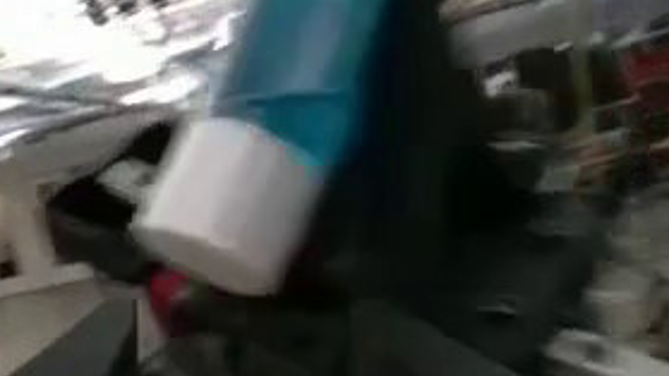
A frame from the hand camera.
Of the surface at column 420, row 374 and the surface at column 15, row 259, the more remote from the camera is the surface at column 15, row 259.
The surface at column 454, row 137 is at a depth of 15.8 centimetres.
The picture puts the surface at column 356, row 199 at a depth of 14.3 centimetres.
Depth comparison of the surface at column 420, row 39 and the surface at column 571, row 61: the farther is the surface at column 571, row 61.
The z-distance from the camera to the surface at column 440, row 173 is 15.7 centimetres.
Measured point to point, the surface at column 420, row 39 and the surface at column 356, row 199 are 3.1 centimetres apart.
